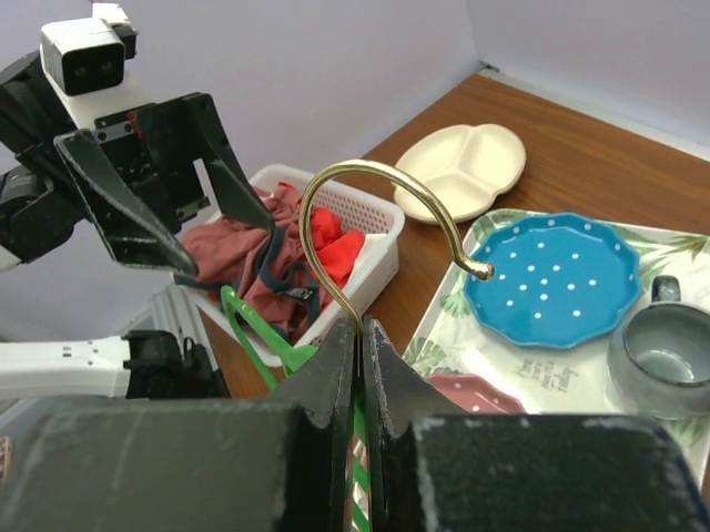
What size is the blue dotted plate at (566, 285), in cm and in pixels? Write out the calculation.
Real span ≈ 19.3 cm
Edges: (465, 287), (639, 276)
Apparent span = sqrt((639 - 465)^2 + (287 - 276)^2) = 174 px
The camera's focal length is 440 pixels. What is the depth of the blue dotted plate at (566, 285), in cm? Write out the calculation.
Distance = focal length * real span / apparent span = 440 * 19.3 / 174 = 48.8 cm
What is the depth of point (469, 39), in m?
0.870
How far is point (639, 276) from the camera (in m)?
0.471
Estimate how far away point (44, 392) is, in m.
0.493
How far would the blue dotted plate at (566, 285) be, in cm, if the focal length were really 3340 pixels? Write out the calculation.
Distance = focal length * real span / apparent span = 3340 * 19.3 / 174 = 370.5 cm
